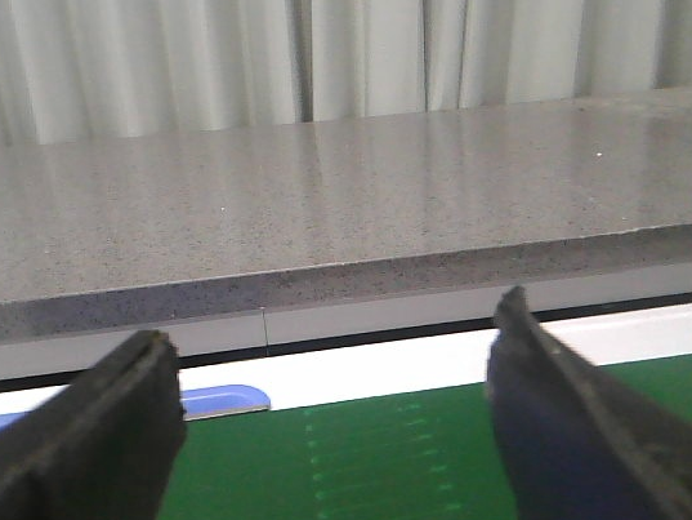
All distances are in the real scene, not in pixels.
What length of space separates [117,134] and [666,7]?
1.044 metres

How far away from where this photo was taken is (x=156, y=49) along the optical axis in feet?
3.464

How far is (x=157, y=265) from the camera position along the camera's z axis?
610 millimetres

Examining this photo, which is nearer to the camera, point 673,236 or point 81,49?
point 673,236

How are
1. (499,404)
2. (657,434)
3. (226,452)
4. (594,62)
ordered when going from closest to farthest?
(657,434) → (499,404) → (226,452) → (594,62)

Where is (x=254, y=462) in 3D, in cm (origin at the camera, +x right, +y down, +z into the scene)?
(-5.8, 12.8, 41.4)

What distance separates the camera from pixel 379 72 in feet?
3.696

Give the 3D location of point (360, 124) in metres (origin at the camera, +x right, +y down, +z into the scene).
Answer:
(0.025, -0.237, 1.102)

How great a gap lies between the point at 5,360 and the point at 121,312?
4.57 inches

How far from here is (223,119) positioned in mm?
1104

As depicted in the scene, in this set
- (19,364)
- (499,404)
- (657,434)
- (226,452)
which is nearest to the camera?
(657,434)

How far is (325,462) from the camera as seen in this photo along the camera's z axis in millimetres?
411

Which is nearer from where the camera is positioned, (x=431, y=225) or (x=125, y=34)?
(x=431, y=225)

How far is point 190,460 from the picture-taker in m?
0.418

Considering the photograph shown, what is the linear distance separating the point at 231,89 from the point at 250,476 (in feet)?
2.711

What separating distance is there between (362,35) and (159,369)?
1.071 metres

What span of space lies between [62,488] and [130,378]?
0.90 inches

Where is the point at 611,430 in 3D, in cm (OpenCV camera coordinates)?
(3.1, 2.0, 7.7)

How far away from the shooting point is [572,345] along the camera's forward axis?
24.70 inches

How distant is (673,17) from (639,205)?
28.81 inches

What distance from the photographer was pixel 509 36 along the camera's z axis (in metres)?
1.166

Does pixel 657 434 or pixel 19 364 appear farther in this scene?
pixel 19 364

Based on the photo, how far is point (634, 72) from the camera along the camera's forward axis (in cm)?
124.5
